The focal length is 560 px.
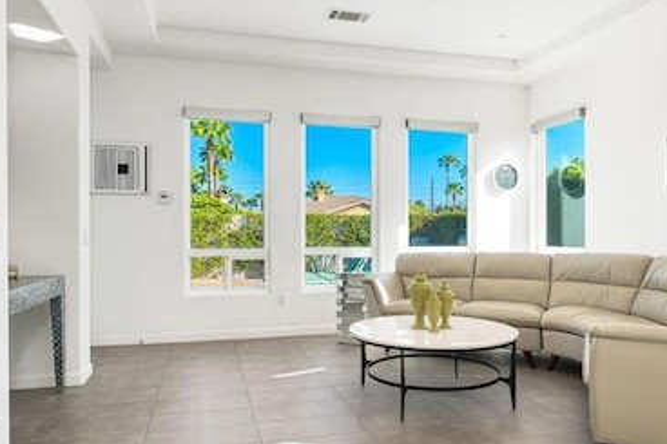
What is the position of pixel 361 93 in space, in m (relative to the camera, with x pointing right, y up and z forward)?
(0.31, 1.39, 6.09)

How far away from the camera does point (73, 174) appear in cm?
399

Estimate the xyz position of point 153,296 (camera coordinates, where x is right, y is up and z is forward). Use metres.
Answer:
(-1.76, -0.73, 5.52)

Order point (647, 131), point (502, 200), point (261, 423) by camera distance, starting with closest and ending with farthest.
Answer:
point (261, 423) < point (647, 131) < point (502, 200)

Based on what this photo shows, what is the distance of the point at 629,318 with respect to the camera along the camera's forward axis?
4.22m

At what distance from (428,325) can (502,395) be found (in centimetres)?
67

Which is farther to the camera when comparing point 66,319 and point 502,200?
point 502,200

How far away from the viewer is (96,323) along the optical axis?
5.41m

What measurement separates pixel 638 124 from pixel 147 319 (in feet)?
16.2

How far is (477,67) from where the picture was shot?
598 centimetres

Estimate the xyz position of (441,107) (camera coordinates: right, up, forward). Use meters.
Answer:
(1.22, 1.28, 6.32)

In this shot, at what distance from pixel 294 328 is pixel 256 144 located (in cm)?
197

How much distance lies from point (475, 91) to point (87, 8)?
409cm

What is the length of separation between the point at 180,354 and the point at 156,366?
460mm

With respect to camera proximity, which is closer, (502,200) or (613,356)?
(613,356)

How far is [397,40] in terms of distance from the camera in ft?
17.9

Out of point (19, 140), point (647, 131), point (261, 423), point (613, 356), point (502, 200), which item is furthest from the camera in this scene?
point (502, 200)

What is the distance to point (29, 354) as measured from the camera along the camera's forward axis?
4007 millimetres

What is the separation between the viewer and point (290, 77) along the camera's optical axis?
5.88m

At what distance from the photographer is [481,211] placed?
21.1ft

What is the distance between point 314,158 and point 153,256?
1935 millimetres

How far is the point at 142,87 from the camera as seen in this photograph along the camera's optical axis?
18.2ft

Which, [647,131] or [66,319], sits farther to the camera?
[647,131]
